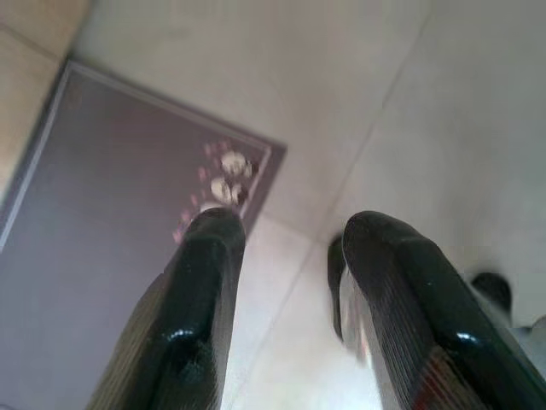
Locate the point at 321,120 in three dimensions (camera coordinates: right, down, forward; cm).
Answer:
(7.9, -14.2, 60.0)

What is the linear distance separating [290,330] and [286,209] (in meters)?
0.21

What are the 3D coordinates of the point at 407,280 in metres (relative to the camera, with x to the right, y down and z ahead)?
(0.025, 0.015, 0.065)

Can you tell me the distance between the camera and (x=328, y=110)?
600mm

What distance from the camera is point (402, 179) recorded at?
59.6 centimetres

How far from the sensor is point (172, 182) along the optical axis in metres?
0.59

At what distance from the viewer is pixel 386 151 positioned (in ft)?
1.96

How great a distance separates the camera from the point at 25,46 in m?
0.57

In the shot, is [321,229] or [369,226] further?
[321,229]

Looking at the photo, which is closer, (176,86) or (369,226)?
(369,226)

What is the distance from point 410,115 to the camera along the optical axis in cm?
59.8

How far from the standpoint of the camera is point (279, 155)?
0.60 meters

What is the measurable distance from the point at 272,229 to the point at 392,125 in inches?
10.80

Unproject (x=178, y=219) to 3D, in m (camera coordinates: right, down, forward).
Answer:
(-0.166, 0.029, 0.591)

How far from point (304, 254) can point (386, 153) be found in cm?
22.6

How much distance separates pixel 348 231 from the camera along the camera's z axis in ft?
0.34

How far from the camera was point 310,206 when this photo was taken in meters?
0.60

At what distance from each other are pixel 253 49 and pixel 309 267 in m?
0.39

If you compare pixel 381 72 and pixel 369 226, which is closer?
pixel 369 226

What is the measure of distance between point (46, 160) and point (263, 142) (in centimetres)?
38.0

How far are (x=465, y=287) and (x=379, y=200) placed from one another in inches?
21.77
